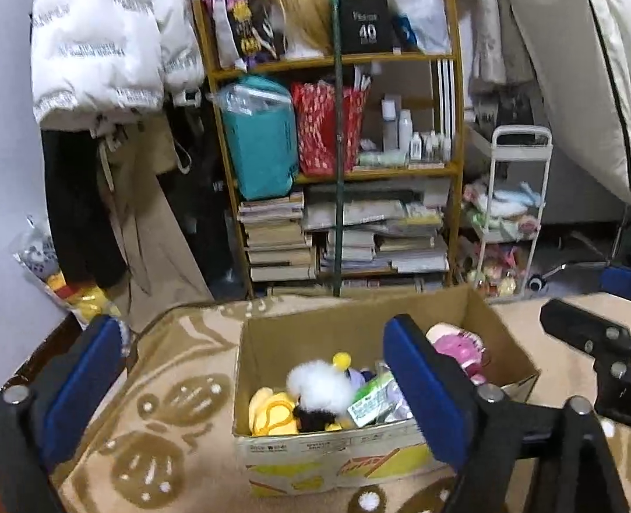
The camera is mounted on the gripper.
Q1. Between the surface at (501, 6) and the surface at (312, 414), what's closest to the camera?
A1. The surface at (312, 414).

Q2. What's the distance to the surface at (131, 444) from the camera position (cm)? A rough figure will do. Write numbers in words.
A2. Thirty-three centimetres.

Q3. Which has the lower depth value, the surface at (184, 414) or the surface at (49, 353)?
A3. The surface at (184, 414).

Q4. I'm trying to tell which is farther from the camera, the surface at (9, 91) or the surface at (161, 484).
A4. The surface at (9, 91).

